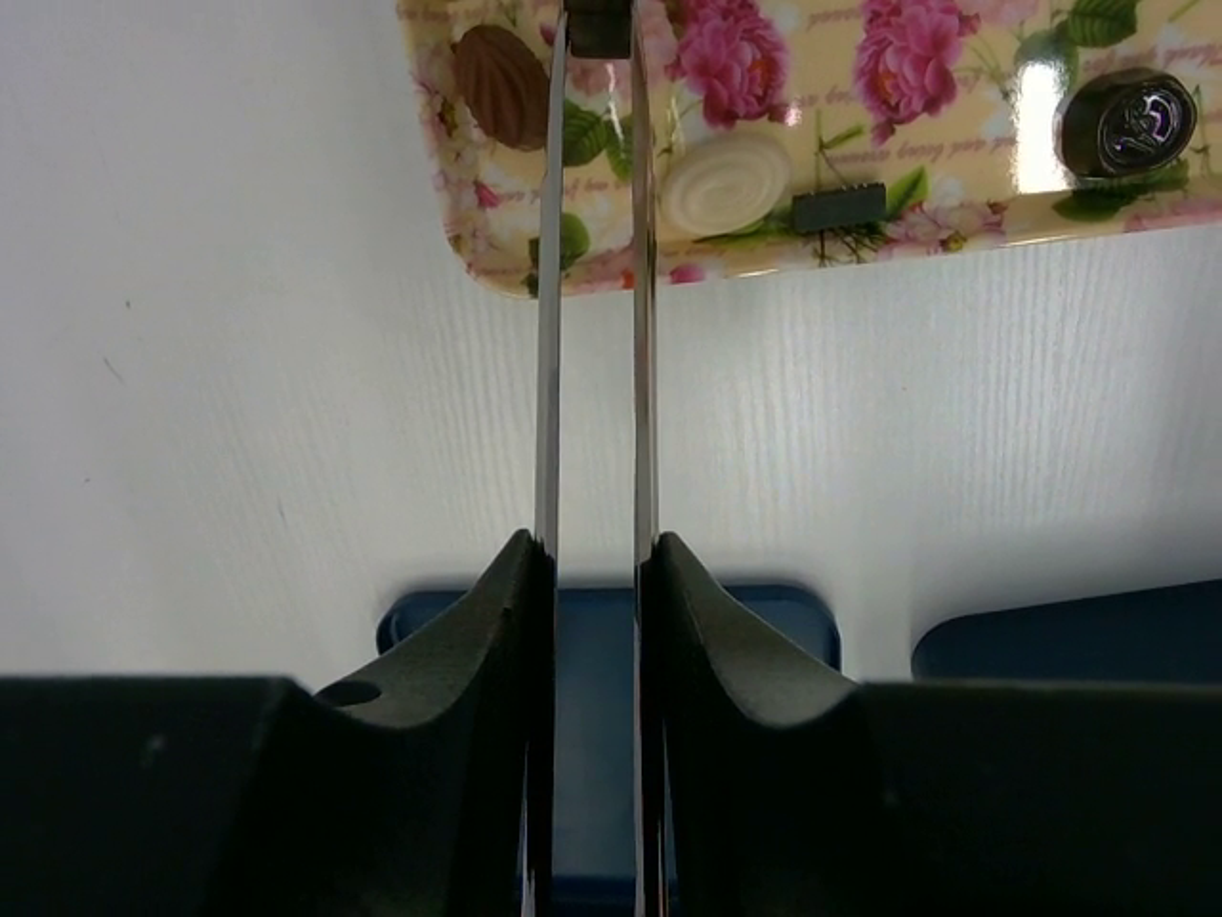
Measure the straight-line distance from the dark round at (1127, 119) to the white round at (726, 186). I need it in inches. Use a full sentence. The segment joining the dark round at (1127, 119) and the white round at (726, 186) has a length of 4.1 inches.
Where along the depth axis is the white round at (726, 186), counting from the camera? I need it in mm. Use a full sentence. The camera sees the white round at (726, 186) at a depth of 212 millimeters.
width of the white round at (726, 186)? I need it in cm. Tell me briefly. The white round at (726, 186) is approximately 2.7 centimeters in width.
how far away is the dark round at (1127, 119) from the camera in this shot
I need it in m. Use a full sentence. Along the camera's viewing axis, the dark round at (1127, 119) is 0.192 meters out.
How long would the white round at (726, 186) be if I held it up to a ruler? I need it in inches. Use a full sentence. Physically, the white round at (726, 186) is about 1.5 inches in length.
